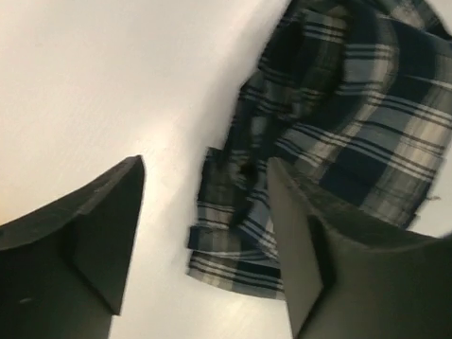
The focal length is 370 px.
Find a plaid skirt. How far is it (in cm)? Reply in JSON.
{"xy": [354, 96], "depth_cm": 29.1}
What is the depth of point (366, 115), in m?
0.294
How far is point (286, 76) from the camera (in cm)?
33.4
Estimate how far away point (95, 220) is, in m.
0.084
